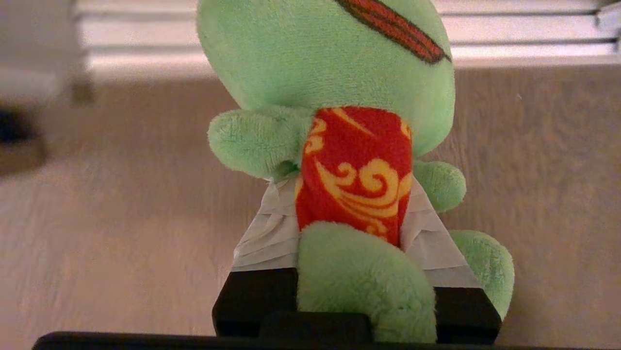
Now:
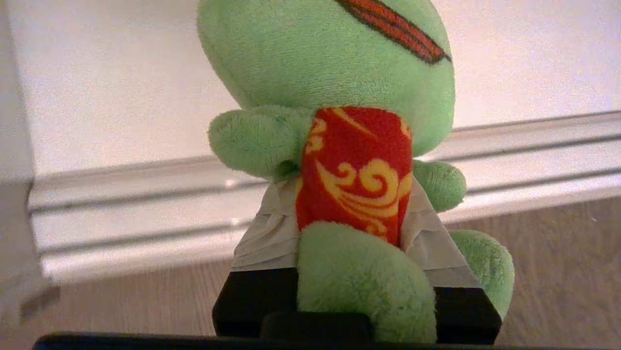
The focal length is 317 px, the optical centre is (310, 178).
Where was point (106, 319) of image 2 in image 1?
[128, 125]
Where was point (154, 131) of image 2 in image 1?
out of view
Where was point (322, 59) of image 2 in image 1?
moved
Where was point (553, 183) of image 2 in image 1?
[480, 49]
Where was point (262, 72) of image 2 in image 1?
moved
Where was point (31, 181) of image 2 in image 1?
out of view
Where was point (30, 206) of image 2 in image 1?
[75, 11]
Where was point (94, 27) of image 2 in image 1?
out of view
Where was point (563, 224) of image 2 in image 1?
[492, 98]
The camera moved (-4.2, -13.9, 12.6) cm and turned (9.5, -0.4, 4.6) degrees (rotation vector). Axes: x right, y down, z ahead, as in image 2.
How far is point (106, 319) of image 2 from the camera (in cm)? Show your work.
Same point in image 1: (128, 125)
Lens distortion: small
Without the rotation = (128, 125) rotated by (-9.5, 0.4, -4.6) degrees = (131, 193)
Disparity in y = 193 - 319 = -126 px
Pixels from centre = 193 - 178 = 15 px
Depth = (focal length · move down - pixels from centre · move ahead) / disparity = (317 · (-13.9) - 15 · 12.6) / (-126) = (-4406.3 - 189) / (-126) = -4595.3 / (-126) = 36.5 cm
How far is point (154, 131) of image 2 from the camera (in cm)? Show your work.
Same point in image 1: out of view, so can't triangulate
Depth by eye ≈ 28.6 cm
